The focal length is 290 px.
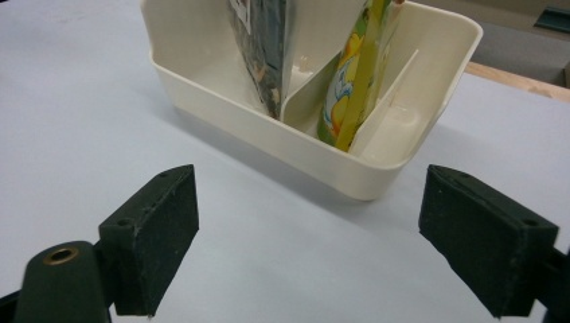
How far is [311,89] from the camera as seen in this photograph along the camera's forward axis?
0.704 feet

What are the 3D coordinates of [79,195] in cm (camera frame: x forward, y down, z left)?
(20.9, 2.5, 14.8)

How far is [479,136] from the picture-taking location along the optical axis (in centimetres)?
26.6

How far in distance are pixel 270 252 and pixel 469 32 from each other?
209 millimetres

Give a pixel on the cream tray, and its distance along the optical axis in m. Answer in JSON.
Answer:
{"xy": [430, 81], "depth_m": 0.248}

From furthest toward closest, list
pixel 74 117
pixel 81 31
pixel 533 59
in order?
pixel 533 59 → pixel 81 31 → pixel 74 117

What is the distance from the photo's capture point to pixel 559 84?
138.3 cm

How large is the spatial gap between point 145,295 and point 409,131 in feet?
0.822

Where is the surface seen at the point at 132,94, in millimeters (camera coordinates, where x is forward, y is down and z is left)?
(288, -66, 151)

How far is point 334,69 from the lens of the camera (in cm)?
23.3

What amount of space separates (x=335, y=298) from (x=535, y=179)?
0.644 feet

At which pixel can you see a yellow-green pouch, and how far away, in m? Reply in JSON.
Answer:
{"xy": [352, 74], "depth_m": 0.175}

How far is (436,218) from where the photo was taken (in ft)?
0.293

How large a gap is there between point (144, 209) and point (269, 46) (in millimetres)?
143

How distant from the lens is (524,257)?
6.4cm

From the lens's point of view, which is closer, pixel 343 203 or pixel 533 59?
pixel 343 203

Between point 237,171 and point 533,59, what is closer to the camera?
point 237,171

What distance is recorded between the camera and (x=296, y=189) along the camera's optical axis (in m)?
0.220

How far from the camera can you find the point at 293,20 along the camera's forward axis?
174 mm
